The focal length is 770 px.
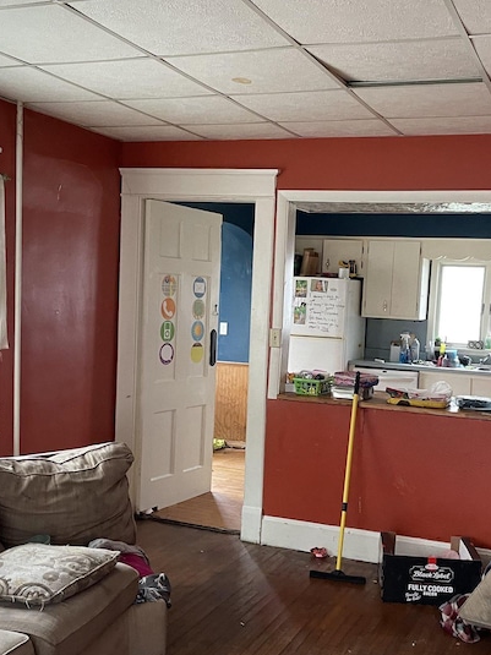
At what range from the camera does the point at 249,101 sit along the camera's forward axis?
376 cm

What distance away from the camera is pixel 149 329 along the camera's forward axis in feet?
17.0

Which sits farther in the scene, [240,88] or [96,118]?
[96,118]

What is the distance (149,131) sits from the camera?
15.4ft

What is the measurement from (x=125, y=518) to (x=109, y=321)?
1.86 m

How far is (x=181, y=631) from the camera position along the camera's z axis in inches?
141

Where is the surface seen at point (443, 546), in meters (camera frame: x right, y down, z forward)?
(1.15, 1.27, 4.38)

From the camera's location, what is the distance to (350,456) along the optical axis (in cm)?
446

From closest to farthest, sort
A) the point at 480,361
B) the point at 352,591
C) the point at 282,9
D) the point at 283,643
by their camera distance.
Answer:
the point at 282,9 → the point at 283,643 → the point at 352,591 → the point at 480,361

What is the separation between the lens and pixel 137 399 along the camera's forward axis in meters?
5.16

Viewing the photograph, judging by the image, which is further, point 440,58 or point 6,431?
point 6,431

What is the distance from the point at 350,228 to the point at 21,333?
437 centimetres

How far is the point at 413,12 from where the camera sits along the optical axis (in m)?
2.44

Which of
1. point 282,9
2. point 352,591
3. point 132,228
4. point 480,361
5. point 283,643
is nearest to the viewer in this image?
point 282,9

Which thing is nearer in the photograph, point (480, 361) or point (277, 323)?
point (277, 323)

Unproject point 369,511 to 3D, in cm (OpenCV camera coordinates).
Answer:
(75, 111, 457)

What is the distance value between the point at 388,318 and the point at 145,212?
350 cm

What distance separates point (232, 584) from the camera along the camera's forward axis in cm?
417

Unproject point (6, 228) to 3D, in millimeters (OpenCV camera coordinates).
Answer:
(-1269, -527, 4158)

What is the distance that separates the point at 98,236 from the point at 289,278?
1253 mm

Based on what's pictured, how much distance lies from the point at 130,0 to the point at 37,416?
2.68 metres

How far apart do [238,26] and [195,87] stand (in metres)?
0.91

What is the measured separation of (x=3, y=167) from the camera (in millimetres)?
4114
